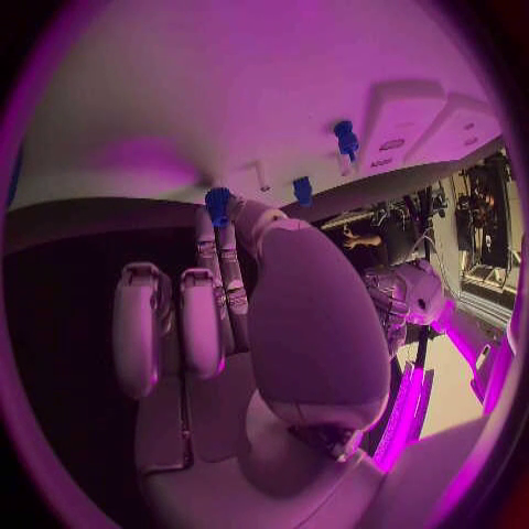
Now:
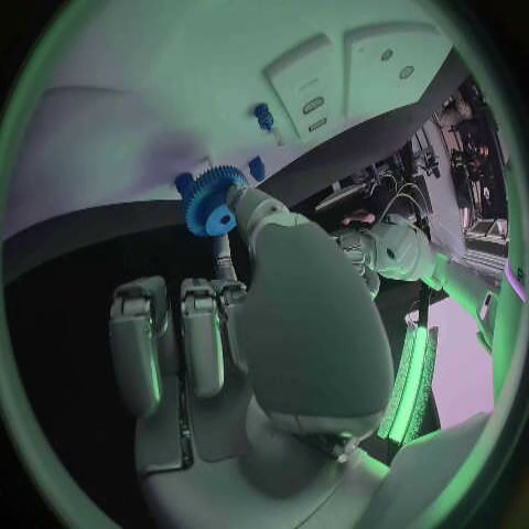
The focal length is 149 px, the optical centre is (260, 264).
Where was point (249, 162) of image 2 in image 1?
[295, 180]
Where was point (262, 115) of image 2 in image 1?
[348, 137]
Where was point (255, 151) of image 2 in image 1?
[308, 171]
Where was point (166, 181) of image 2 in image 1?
[196, 183]
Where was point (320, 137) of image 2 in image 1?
[370, 172]
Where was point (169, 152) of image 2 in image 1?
[211, 141]
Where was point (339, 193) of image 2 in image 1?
[347, 217]
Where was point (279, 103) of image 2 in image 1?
[366, 130]
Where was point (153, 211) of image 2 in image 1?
[166, 211]
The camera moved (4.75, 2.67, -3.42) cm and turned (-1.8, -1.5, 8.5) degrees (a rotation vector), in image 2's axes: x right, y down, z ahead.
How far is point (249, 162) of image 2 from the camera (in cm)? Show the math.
Same point in image 1: (295, 180)
Lens distortion: too large to triangulate
Estimated depth ≈ 18.6 cm
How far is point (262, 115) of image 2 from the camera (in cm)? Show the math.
Same point in image 1: (348, 137)
Lens distortion: too large to triangulate
Estimated depth ≈ 10.5 cm
